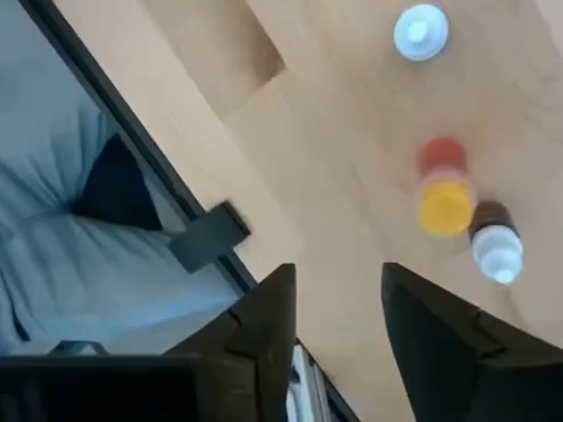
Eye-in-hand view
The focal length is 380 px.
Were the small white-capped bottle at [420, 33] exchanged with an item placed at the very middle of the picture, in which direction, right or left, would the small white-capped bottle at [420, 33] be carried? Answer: left
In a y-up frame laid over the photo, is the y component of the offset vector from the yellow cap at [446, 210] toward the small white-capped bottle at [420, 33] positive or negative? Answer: positive
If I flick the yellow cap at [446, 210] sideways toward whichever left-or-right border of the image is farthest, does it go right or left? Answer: left
